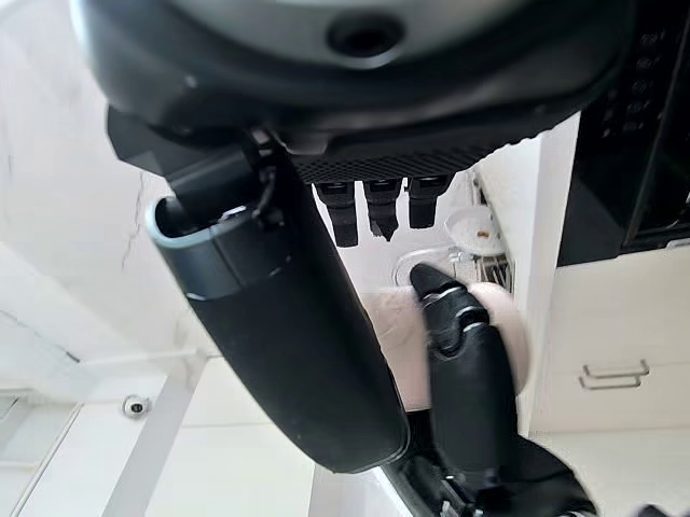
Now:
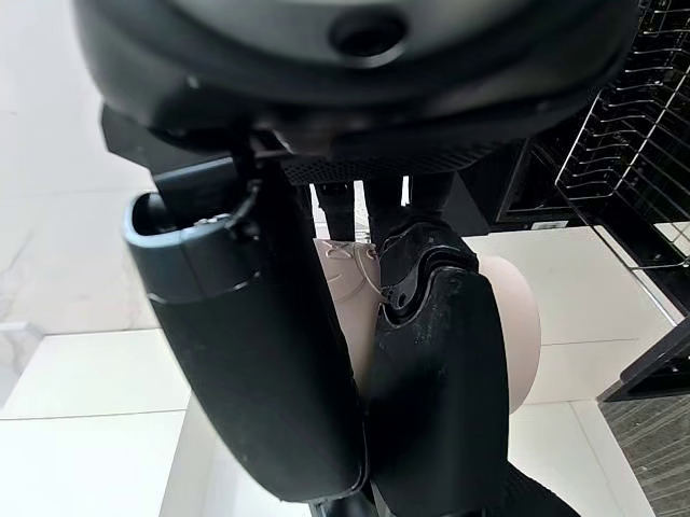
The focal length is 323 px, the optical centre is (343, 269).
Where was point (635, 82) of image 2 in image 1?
out of view
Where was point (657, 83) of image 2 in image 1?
out of view
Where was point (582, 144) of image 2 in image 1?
out of view
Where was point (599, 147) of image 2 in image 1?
out of view
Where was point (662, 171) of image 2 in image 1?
out of view
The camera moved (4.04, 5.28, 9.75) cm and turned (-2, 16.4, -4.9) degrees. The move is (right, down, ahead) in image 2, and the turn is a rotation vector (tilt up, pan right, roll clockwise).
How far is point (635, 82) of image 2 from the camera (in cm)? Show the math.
In image 1: out of view, so can't triangulate
Depth: about 43.3 cm
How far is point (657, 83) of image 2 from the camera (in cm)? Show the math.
In image 1: out of view, so can't triangulate
Depth: about 43.0 cm
